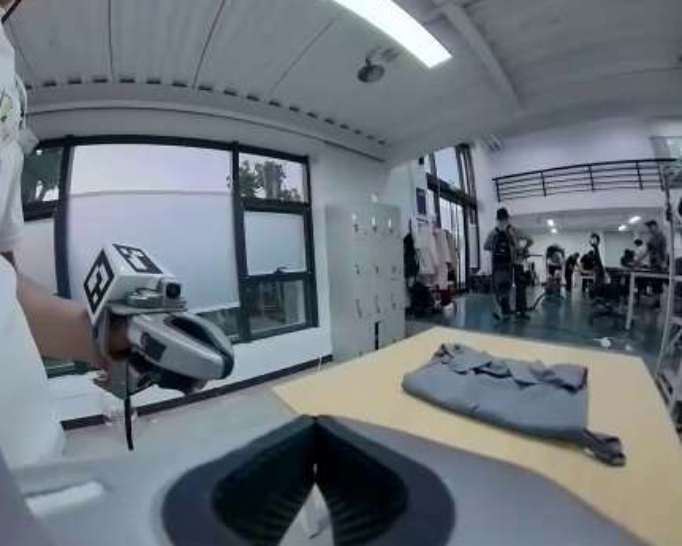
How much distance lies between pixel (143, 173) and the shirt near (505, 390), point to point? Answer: 2.98 m
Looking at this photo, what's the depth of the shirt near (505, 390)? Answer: 0.54 m
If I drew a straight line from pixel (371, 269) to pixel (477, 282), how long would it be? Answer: 4.63 m
